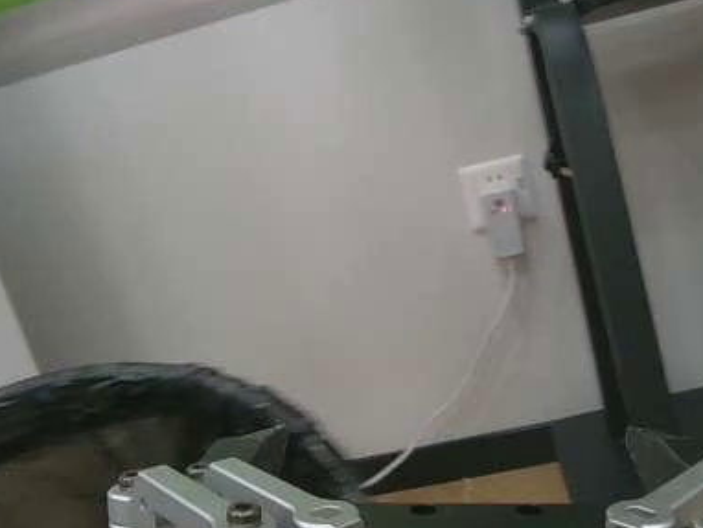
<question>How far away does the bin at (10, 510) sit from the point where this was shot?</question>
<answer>30.6 centimeters</answer>
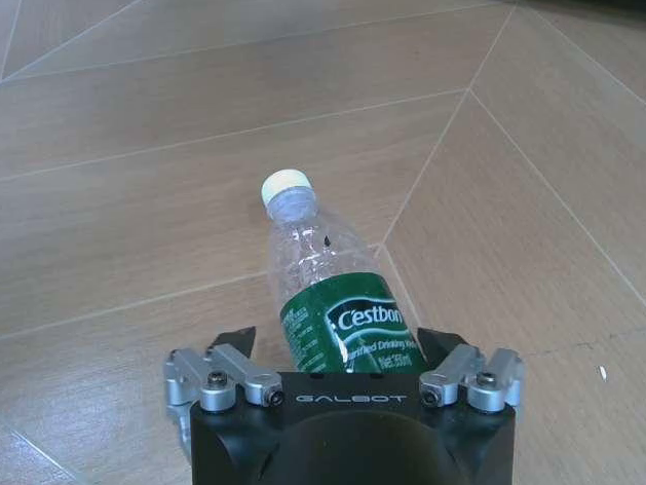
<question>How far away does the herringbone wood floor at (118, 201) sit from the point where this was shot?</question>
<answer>29.6 centimeters</answer>
